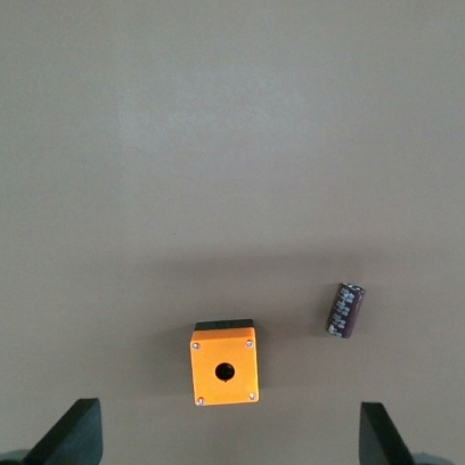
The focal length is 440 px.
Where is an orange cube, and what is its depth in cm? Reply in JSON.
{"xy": [225, 366], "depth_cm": 50.3}
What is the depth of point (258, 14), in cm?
48.0
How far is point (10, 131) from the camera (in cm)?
48.9
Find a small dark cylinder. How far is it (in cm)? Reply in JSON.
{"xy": [344, 308], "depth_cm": 52.5}
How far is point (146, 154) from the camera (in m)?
0.501
